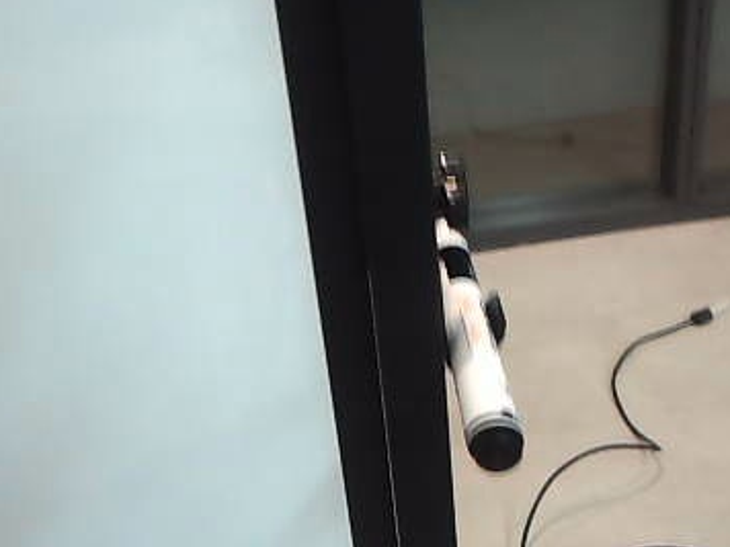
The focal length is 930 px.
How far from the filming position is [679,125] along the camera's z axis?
1990mm

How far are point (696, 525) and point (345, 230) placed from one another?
120.0cm

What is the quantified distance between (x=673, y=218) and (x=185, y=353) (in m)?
1.911

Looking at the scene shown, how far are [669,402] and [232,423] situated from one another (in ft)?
4.437

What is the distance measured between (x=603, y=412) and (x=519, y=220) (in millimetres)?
630

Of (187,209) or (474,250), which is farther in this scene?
(474,250)

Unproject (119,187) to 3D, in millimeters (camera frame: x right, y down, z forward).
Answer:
(-69, -24, 264)

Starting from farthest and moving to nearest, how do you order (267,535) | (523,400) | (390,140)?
(523,400), (267,535), (390,140)

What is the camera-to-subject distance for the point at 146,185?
0.867 ft

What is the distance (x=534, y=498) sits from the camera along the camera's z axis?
4.543 ft

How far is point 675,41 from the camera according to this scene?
191.8 cm

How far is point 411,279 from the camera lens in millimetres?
266

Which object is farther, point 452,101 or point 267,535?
point 452,101

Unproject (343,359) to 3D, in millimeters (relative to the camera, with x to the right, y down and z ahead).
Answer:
(-7, 27, 291)

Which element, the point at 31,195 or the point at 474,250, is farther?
the point at 474,250

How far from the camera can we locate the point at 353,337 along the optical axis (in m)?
0.283

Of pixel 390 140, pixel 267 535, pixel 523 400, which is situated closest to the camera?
pixel 390 140

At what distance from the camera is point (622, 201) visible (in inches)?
81.40

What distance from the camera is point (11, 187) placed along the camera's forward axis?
263mm

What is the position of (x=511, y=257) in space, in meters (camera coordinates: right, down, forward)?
(0.318, -0.036, 2.011)

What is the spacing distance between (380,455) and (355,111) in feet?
0.401

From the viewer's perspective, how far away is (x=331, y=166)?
10.03 inches

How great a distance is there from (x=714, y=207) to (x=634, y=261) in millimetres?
264
